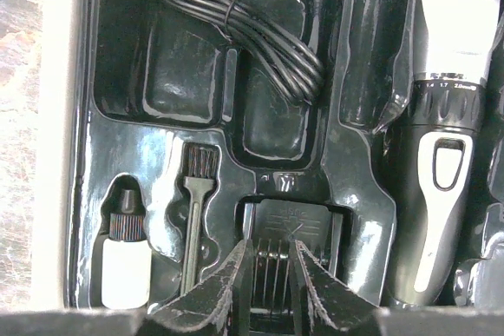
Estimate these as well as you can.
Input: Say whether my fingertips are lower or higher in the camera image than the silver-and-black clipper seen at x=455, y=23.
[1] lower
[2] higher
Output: 1
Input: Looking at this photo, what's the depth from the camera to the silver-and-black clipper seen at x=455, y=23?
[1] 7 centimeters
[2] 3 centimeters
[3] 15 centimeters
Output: 3
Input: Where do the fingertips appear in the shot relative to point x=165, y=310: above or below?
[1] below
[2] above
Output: 2
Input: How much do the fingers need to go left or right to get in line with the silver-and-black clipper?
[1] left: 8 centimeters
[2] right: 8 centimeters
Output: 2
